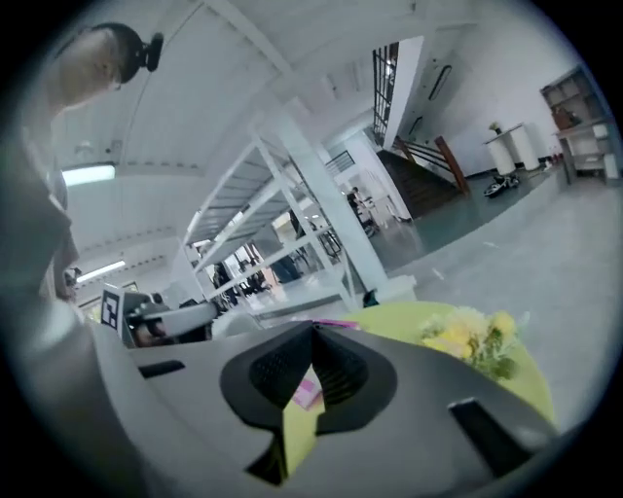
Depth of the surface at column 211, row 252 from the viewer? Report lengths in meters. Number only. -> 1.5
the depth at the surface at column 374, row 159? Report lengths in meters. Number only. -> 2.8
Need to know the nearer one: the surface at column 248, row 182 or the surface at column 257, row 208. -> surface at column 257, row 208
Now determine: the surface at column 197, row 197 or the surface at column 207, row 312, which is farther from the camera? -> surface at column 197, row 197
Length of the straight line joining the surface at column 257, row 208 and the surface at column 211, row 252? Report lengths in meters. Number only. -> 0.9
